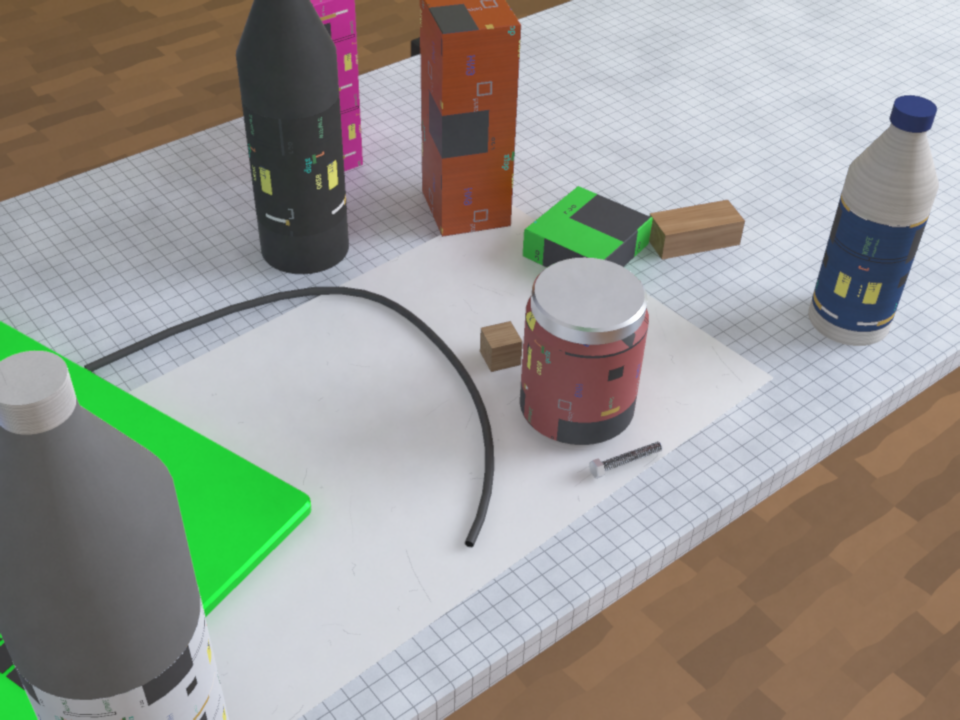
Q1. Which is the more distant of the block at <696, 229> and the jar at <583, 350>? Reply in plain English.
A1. That would be the block.

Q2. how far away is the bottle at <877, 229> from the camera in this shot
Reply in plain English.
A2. 86.6 cm from the camera.

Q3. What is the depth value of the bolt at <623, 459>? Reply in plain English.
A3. It's roughly 83.3 cm from the lens.

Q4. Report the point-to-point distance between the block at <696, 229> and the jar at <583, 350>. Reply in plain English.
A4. It comes to 27.1 cm.

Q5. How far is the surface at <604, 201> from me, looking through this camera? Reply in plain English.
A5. About 102.7 cm from the camera.

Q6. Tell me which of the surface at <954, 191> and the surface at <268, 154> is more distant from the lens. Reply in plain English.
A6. Farther: the surface at <954, 191>

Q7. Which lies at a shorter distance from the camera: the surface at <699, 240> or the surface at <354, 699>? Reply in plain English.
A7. The surface at <354, 699> is nearer.

